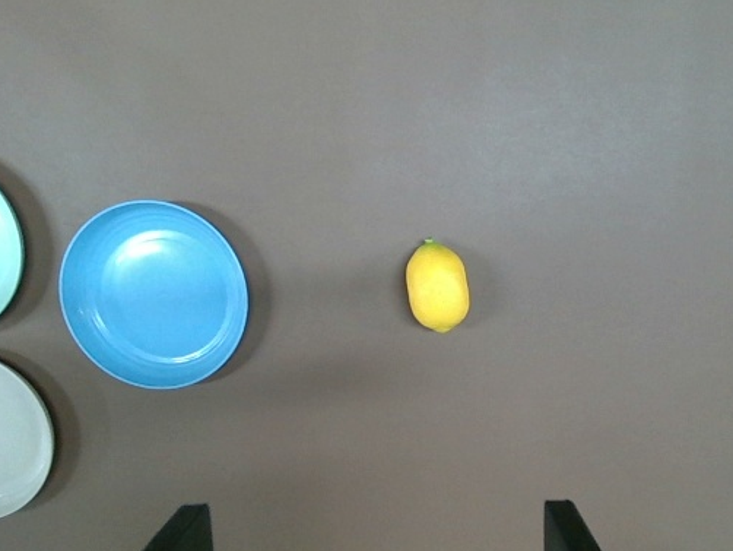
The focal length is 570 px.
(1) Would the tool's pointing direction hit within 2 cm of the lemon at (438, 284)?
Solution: No
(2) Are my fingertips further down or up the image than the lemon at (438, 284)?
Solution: Down.
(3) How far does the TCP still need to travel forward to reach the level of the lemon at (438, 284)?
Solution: 0.373 m forward.
